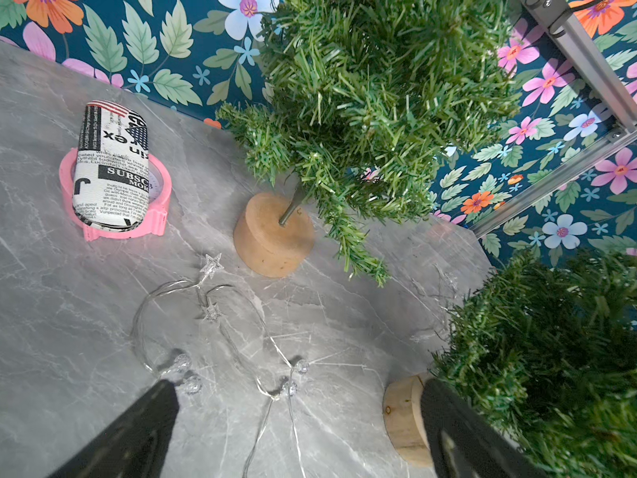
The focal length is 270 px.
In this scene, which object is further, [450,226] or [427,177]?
[450,226]

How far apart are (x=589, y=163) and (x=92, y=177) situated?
1017 mm

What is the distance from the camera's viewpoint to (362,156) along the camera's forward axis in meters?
0.241

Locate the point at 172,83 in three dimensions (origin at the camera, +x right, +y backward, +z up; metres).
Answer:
(-0.250, -0.444, 0.248)

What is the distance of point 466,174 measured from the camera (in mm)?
731

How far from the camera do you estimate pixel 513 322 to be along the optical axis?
0.763 ft

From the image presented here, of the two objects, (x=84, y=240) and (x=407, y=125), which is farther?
(x=84, y=240)

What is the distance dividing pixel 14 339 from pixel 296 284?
11.29 inches

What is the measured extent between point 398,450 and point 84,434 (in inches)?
13.03

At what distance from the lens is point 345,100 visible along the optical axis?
0.598 ft

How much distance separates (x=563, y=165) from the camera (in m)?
0.750

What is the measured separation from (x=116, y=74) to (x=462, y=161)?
0.742m

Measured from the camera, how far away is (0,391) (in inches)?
7.35

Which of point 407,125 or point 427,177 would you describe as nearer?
point 407,125

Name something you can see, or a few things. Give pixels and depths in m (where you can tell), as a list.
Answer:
- newspaper-print cylinder (112, 165): 0.250 m
- string light (212, 264)

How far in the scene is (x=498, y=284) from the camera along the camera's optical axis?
0.264 metres

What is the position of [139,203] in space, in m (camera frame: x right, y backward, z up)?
(-0.178, -0.256, 0.032)

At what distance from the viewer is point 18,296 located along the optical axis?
0.220 m
